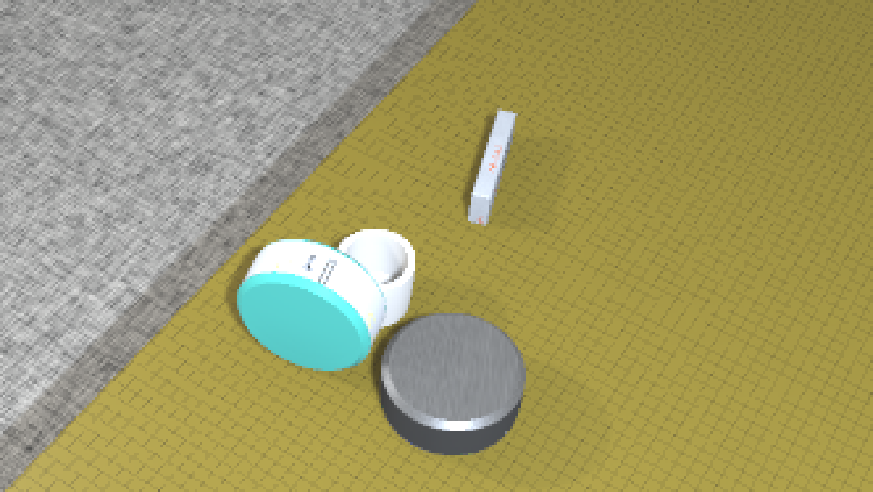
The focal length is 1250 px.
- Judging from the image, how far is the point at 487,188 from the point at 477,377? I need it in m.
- 0.158 m
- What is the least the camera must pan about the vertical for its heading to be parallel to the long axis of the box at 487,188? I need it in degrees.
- 9°
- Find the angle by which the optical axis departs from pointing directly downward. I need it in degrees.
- 41°
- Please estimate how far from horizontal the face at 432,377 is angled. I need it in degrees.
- 0°
